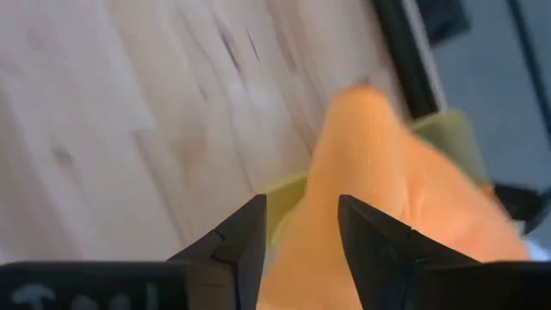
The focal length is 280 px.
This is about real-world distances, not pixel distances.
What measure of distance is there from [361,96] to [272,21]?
0.131 meters

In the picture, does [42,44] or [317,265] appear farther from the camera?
[42,44]

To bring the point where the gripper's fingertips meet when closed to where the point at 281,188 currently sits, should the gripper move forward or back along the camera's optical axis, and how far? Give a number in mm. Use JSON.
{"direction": "forward", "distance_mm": 78}

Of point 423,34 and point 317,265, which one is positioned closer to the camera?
point 317,265

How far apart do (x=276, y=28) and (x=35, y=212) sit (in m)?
0.243

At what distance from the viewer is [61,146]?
21.2cm

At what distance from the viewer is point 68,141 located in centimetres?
21.3

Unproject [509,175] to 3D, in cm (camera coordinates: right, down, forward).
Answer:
(114.9, 9.2, 136.5)

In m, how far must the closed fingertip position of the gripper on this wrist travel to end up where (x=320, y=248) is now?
0.050

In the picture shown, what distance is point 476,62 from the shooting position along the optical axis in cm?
131.0

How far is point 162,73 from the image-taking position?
0.226 meters

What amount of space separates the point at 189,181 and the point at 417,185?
172 millimetres

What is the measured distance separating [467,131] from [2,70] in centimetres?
35.2

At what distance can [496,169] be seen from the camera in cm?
134.8

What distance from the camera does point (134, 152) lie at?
22.4cm

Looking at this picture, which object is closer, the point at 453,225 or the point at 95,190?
the point at 453,225

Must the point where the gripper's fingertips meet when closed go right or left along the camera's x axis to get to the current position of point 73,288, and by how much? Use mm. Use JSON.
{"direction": "left", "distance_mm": 37}

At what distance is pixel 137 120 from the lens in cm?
22.3

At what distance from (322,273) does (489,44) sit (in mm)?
1654

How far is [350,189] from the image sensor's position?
149mm

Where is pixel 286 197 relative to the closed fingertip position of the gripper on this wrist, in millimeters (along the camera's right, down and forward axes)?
(-4, 9, 80)

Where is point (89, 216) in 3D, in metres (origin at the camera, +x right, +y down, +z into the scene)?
(-0.148, 0.047, 0.218)

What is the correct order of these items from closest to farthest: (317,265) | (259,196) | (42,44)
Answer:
(259,196) → (317,265) → (42,44)

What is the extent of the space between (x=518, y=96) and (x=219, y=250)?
180.8 centimetres

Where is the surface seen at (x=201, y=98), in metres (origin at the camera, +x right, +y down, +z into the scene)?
(-0.064, -0.049, 0.233)

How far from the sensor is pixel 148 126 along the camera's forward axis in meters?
0.225

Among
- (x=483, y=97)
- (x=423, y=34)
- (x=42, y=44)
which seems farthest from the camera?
(x=483, y=97)
